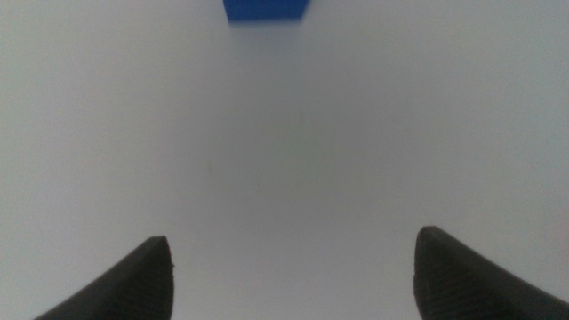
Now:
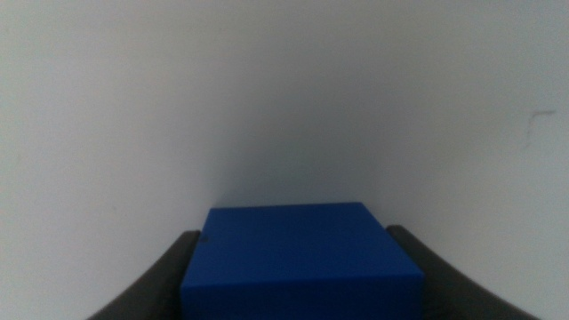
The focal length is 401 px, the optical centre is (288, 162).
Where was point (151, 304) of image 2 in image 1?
on the gripper
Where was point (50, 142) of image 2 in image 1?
out of view
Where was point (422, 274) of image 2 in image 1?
on the gripper
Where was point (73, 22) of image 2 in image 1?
out of view
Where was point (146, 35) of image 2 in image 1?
out of view
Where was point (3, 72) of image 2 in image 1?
out of view
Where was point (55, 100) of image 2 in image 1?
out of view
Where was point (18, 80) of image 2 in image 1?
out of view
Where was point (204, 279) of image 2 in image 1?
on the gripper
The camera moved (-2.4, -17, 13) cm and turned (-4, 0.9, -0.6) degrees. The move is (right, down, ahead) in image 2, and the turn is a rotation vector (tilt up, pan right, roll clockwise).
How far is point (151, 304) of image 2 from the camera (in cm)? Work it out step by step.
Match in image 1: it moves with the camera, so can't triangulate
Estimated depth ≈ 8.1 cm
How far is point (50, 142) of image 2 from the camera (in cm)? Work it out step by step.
Match in image 1: out of view, so can't triangulate
Estimated depth ≈ 12.3 cm
